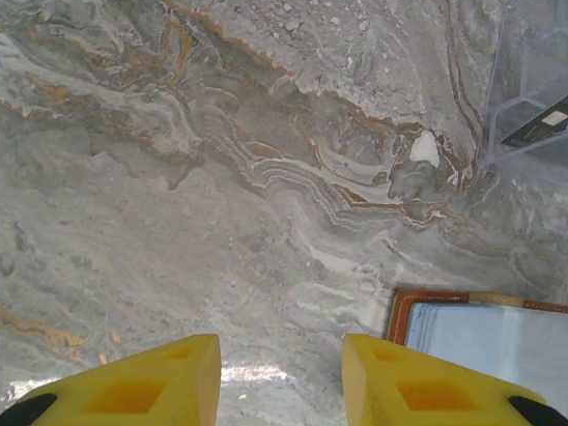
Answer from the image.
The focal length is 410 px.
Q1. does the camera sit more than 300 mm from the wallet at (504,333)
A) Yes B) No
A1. B

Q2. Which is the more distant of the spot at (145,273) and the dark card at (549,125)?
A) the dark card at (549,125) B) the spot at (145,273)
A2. A

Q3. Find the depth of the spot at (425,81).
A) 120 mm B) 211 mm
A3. B

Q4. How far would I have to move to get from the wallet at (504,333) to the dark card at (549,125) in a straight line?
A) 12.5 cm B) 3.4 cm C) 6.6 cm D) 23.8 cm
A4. A

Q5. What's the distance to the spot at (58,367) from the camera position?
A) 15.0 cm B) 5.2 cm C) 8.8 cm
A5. A

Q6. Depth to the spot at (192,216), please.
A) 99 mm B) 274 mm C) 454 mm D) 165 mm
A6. D

